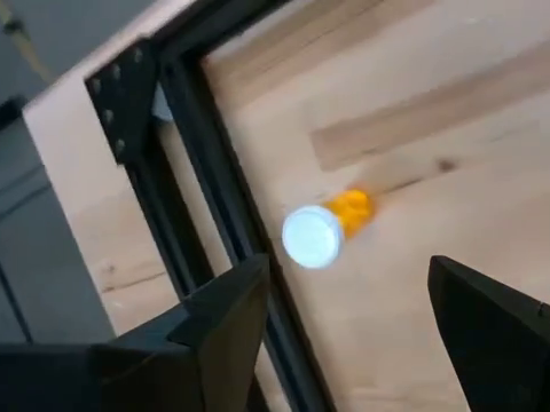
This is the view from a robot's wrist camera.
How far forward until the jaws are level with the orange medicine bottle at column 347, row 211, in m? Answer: 0.074 m
